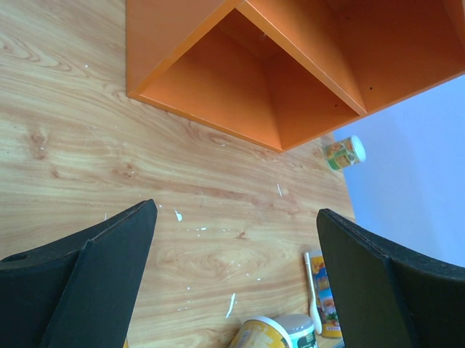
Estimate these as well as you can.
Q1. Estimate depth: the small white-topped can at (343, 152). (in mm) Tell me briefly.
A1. The small white-topped can at (343, 152) has a depth from the camera of 760 millimeters.

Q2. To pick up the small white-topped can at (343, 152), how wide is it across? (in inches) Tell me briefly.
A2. The real width of the small white-topped can at (343, 152) is roughly 4.0 inches.

